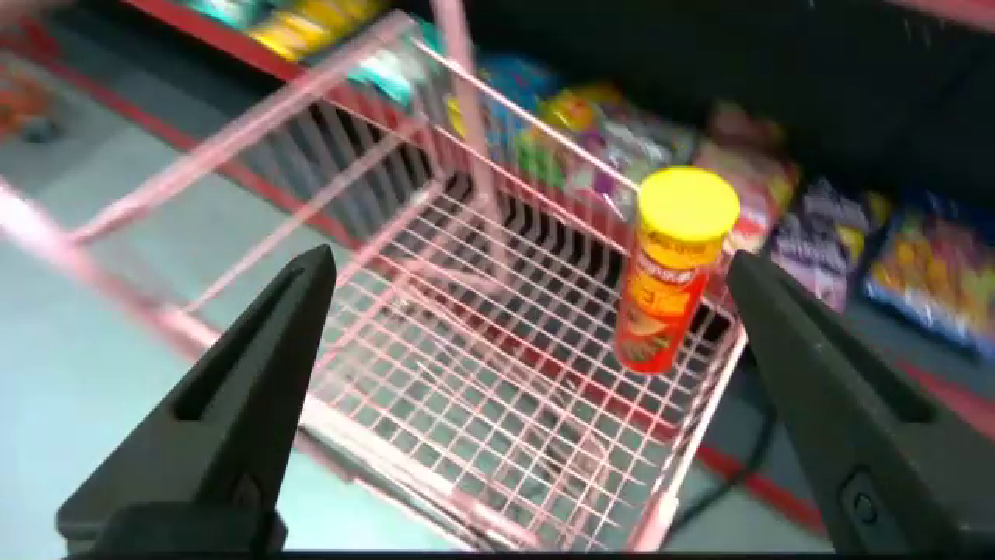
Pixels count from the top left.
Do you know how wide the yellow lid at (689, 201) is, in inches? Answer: Maybe 2.7 inches.
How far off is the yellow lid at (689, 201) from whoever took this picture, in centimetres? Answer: Somewhere near 36.6 centimetres.
